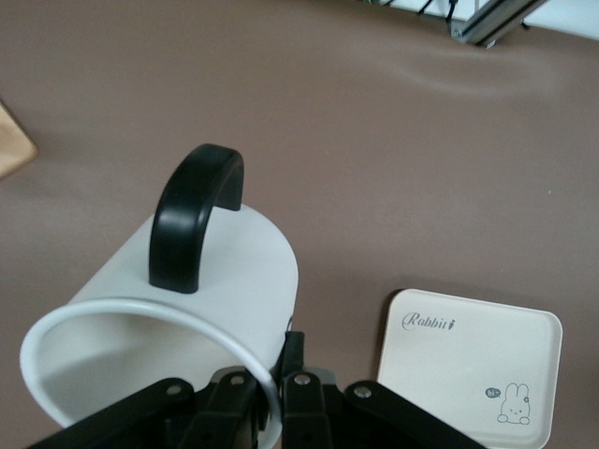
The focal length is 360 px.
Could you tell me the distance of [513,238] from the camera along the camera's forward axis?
0.59m

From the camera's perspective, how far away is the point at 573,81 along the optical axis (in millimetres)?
617

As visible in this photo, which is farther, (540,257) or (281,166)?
(540,257)

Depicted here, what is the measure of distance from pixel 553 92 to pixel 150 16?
2.119 feet

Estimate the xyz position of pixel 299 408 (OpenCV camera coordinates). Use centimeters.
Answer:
(-0.1, 5.0, 10.0)

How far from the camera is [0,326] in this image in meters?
0.44

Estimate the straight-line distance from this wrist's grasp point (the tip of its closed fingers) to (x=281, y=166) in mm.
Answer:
382

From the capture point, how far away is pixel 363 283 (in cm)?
53.2

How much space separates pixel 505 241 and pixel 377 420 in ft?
1.88

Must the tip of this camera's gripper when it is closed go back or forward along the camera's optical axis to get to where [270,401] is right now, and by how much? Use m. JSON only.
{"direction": "back", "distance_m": 0.041}

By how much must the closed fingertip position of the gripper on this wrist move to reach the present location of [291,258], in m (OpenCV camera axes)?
(0.005, -0.048, 0.003)

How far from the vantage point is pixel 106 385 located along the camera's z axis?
0.15m

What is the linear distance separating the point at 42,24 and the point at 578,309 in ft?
2.96

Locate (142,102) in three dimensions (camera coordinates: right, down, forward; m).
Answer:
(-0.213, -0.168, 0.481)

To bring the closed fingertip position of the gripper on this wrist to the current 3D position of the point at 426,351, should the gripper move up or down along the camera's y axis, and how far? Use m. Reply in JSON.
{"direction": "down", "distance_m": 0.123}

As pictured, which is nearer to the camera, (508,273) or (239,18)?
(239,18)

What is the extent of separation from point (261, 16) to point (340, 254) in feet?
1.19

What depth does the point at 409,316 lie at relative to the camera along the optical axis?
541 mm

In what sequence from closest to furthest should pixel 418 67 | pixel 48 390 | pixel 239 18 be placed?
pixel 48 390 → pixel 239 18 → pixel 418 67

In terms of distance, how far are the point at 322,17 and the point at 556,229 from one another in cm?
51.1

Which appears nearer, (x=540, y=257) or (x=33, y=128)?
(x=33, y=128)

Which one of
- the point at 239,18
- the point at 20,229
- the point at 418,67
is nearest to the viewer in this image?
the point at 20,229

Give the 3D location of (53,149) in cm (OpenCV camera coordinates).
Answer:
(-31.7, -10.1, 45.8)

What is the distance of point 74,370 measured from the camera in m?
0.14

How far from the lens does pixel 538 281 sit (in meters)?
0.59

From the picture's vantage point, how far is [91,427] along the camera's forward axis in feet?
0.31

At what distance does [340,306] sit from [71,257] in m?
0.36
